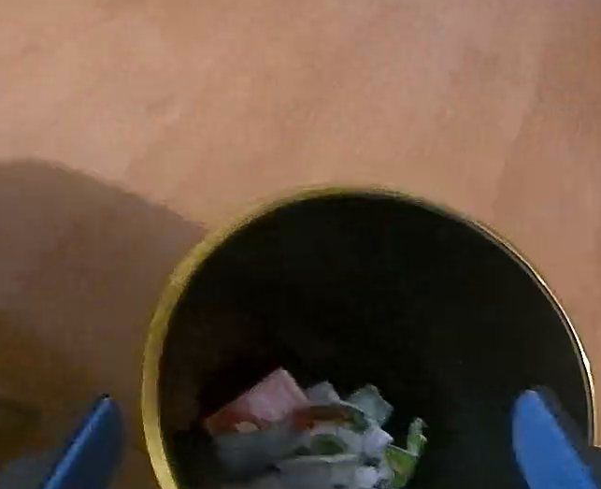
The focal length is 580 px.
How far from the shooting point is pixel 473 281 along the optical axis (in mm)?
357

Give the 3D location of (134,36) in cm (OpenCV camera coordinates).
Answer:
(-23.6, -29.2, 75.5)

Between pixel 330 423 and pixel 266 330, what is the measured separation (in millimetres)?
95

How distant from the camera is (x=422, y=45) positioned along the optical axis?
0.89 m

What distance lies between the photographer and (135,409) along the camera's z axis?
1.629 feet

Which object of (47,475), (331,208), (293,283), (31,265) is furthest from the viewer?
(31,265)

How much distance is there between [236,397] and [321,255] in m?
0.17

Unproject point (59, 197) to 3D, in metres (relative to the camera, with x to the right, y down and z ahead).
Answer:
(-0.265, -0.051, 0.594)

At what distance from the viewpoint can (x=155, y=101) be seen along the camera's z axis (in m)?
0.70

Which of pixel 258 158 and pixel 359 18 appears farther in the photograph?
pixel 359 18

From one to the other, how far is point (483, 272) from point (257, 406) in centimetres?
22.1

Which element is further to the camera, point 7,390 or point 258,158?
point 258,158

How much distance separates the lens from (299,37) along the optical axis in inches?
32.66

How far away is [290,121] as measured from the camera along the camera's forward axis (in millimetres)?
728

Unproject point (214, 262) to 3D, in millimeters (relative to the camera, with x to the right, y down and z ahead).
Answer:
(-46, 10, 309)

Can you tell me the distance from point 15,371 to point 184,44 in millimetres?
500

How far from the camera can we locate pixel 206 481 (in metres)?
0.42

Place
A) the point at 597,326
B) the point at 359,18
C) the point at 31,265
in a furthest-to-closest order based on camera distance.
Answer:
the point at 359,18 → the point at 597,326 → the point at 31,265

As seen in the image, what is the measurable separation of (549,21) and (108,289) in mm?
1026

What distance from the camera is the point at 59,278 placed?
0.55m

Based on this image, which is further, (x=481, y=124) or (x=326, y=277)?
(x=481, y=124)

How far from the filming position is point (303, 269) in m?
0.38

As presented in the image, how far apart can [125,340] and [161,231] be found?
0.13 metres
